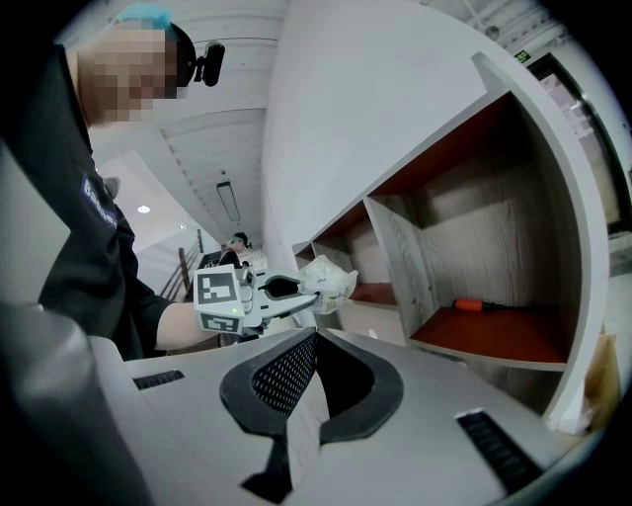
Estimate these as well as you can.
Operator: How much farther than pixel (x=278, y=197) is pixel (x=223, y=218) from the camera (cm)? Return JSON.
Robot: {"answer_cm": 159.9}
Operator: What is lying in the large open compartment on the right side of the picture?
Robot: A red-orange and black stick-shaped object
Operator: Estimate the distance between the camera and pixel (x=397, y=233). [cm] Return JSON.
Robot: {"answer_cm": 25.1}
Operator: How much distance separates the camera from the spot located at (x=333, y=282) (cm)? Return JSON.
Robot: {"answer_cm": 24.3}
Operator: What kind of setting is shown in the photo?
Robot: It is an indoor space with white walls and a shelving unit with open compartments.
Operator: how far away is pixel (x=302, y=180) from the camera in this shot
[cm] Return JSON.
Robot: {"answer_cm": 81.6}
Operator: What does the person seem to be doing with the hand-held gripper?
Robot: Moving a gripped item at the shelves
